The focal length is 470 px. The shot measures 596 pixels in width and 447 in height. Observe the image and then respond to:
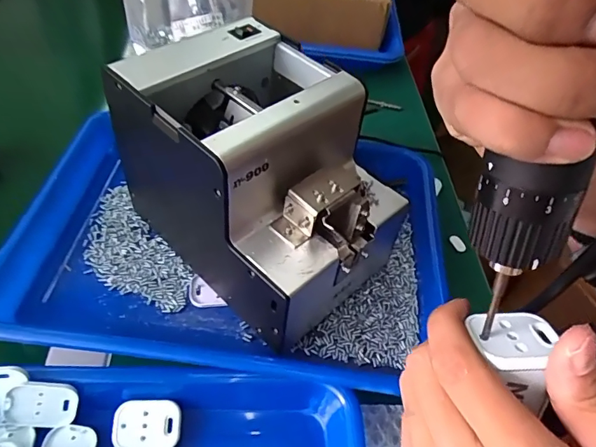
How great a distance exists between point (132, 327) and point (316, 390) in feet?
0.46

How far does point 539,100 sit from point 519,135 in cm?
1.1

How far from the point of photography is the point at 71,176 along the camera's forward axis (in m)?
0.41

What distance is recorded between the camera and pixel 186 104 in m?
0.32

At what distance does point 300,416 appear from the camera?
314 millimetres

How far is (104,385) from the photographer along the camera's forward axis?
29.6 centimetres

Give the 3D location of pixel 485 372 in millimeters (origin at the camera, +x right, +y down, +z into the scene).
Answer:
(72, 57, 184)

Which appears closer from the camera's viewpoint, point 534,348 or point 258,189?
point 534,348

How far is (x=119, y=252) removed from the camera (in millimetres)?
380

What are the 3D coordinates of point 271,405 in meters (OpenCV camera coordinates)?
(-0.018, 0.121, 0.314)

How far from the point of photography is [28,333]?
307mm

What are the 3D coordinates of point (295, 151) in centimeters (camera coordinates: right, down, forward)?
(-0.2, -4.6, 30.1)

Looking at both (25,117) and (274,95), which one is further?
(25,117)

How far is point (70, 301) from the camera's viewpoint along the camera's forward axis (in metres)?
0.35

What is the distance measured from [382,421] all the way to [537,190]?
216 millimetres

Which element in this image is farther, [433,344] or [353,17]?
[353,17]

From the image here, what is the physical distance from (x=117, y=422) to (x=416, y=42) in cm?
134.8

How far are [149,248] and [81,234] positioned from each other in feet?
0.19

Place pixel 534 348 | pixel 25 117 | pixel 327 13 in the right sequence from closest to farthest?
1. pixel 534 348
2. pixel 327 13
3. pixel 25 117

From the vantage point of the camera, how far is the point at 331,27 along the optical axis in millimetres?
587

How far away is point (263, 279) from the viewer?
28.6 cm

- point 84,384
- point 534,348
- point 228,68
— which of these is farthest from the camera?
point 228,68

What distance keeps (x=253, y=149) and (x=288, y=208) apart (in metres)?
0.06
